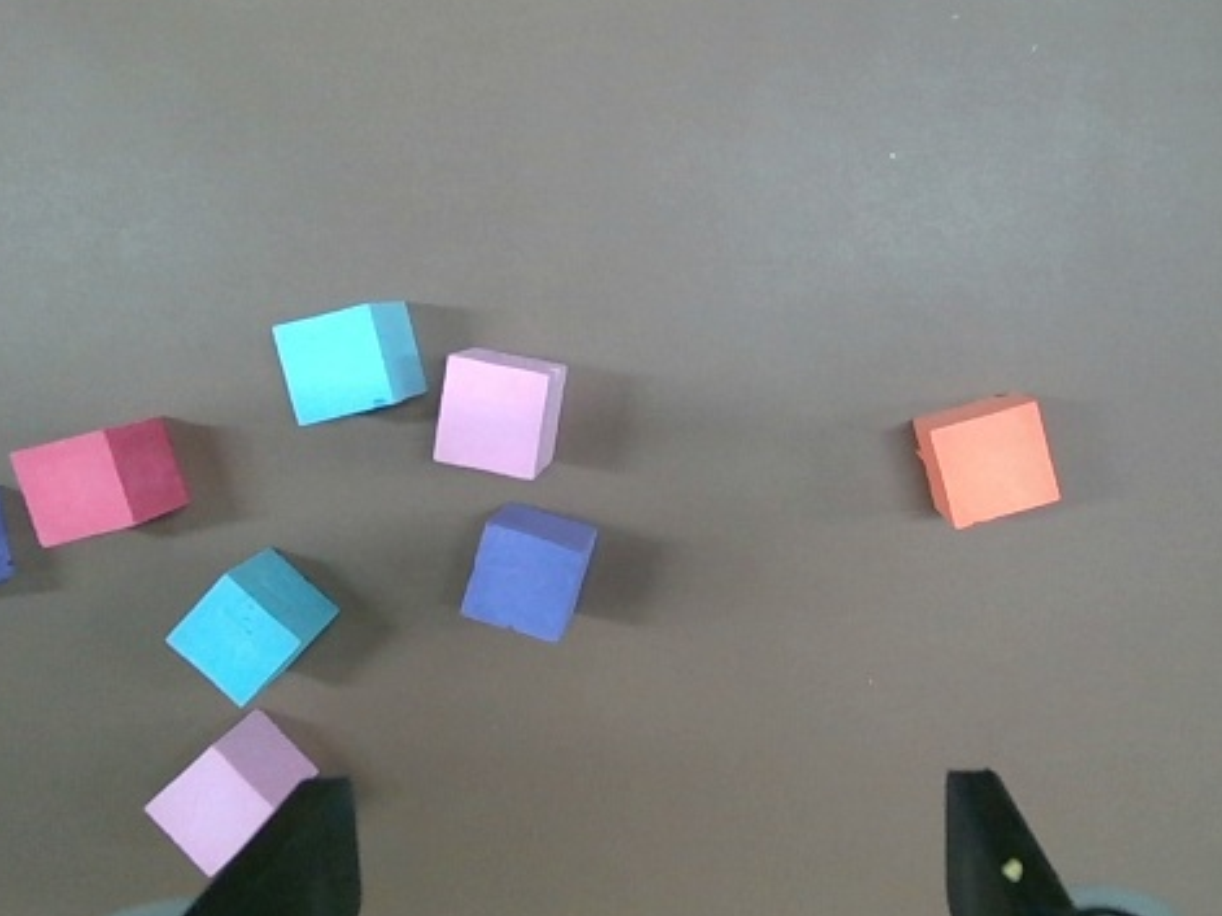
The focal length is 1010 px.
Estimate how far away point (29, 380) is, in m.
0.64
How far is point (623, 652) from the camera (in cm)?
64.6
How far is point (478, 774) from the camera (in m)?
0.66
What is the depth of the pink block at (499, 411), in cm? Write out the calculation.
Real size: about 6.7 cm
Opposite edges: (489, 471), (510, 357)
Apparent size = sqrt((510 - 489)^2 + (471 - 357)^2) = 116 px
Distance from the camera = focal length * real size / apparent size = 1010 * 6.7 / 116 = 58.3 cm
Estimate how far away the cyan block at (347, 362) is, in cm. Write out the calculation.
Real size: about 7.8 cm
Opposite edges: (283, 379), (416, 345)
Apparent size = sqrt((416 - 283)^2 + (379 - 345)^2) = 137 px
Distance from the camera = focal length * real size / apparent size = 1010 * 7.8 / 137 = 57.5 cm
